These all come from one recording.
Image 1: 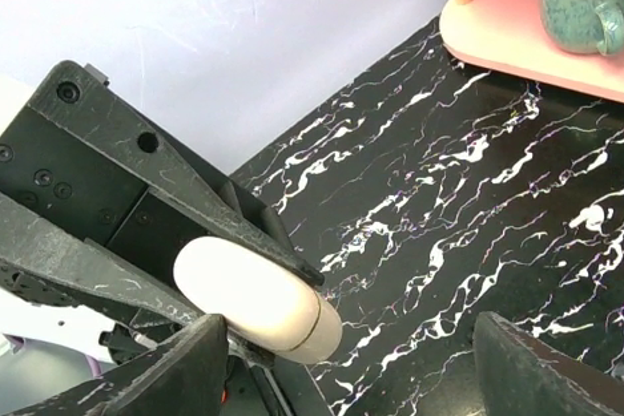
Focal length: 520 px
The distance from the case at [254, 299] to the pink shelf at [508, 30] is 59.4 centimetres.
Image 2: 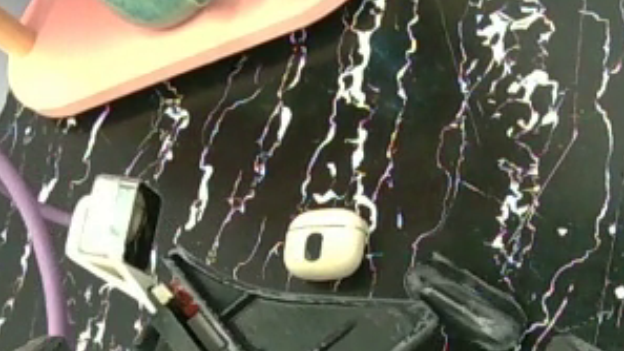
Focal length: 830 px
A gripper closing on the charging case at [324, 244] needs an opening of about 5.3 centimetres.
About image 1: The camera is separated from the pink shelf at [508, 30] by 62.4 centimetres.
